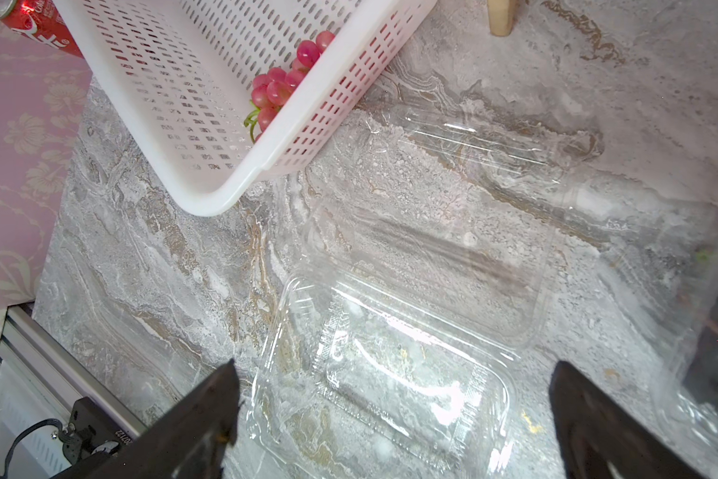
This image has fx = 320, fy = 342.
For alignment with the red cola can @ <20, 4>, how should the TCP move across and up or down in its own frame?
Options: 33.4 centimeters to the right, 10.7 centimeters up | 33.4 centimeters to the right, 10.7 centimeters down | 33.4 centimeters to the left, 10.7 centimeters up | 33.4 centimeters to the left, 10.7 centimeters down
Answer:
33.4 centimeters to the left, 10.7 centimeters up
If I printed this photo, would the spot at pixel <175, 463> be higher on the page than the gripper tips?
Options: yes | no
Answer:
no
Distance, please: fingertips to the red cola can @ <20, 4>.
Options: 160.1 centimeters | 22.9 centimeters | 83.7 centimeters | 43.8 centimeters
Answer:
43.8 centimeters
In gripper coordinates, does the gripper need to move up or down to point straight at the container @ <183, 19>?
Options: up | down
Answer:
up
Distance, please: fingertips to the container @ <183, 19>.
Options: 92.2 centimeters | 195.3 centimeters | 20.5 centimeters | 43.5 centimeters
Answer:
43.5 centimeters
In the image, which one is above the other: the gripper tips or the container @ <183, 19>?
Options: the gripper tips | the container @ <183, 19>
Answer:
the container @ <183, 19>
